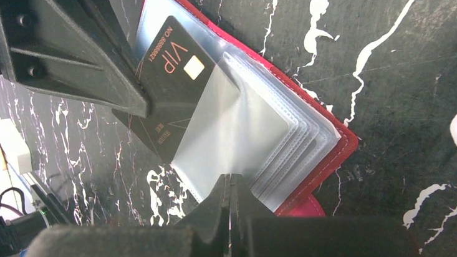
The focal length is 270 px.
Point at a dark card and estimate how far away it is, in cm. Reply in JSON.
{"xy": [176, 65], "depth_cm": 14.9}
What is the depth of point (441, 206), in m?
0.110
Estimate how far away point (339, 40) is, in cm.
11.8
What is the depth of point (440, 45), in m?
0.097
